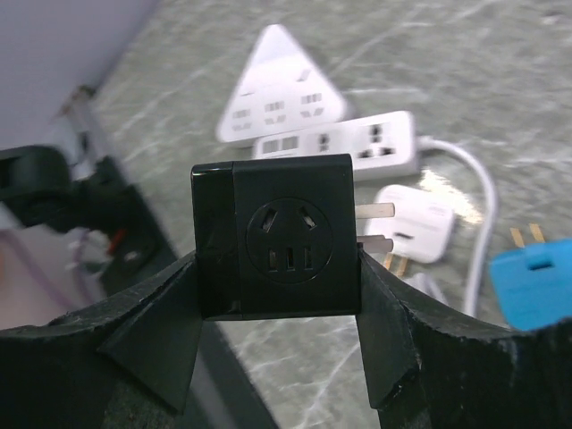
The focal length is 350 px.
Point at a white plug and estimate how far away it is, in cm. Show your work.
Location: (411, 222)
Edges: (398, 255), (423, 190)
Span in pixels = √((423 - 398)² + (255 - 190)²) = 70 px
Actual span ≈ 5.7 cm
Depth = focal length × actual span / span in pixels = 350 × 5.7 / 70 = 28.5 cm
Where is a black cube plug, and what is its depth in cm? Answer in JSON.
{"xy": [277, 238], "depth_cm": 12.6}
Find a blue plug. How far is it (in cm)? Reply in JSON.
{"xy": [532, 281], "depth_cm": 24.1}
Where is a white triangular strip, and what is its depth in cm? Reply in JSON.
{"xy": [281, 85], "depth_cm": 35.6}
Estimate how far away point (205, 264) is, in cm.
12.8
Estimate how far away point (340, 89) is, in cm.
36.8
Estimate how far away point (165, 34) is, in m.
0.541
